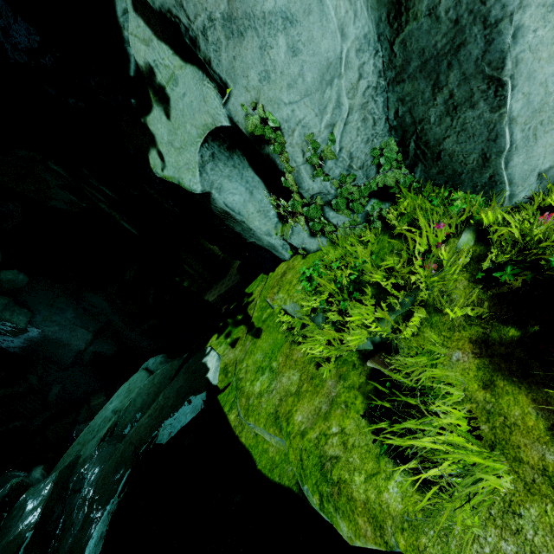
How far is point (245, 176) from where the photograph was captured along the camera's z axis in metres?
4.38

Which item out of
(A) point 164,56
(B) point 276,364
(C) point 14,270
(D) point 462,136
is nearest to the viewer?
(D) point 462,136

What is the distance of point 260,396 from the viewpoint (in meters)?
4.51

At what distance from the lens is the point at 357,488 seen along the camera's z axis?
236cm

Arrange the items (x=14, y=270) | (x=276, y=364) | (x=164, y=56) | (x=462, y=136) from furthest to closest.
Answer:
(x=14, y=270) > (x=276, y=364) > (x=164, y=56) > (x=462, y=136)

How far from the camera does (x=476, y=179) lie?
284cm

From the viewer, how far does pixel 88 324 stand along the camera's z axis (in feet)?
60.6

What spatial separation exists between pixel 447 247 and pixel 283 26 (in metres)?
2.60

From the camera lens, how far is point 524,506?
63.2 inches

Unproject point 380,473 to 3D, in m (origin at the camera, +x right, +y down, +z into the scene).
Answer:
(0.88, 1.68, 2.36)

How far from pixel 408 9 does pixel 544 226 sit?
6.99 ft

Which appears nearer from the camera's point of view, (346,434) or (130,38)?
(346,434)

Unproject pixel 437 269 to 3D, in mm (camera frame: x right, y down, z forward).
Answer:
(1636, -75, 2822)

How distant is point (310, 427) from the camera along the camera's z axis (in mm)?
3092

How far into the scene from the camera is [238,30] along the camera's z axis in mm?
2715

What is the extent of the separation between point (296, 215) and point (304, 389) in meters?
2.44

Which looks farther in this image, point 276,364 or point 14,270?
point 14,270

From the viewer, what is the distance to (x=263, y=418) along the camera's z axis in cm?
416

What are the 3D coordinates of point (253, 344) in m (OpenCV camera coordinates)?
(-0.49, 1.39, 5.68)

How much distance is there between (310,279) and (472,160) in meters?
2.33

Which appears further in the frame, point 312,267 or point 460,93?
point 312,267

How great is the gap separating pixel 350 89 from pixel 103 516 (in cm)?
837

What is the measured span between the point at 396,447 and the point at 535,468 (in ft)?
3.16
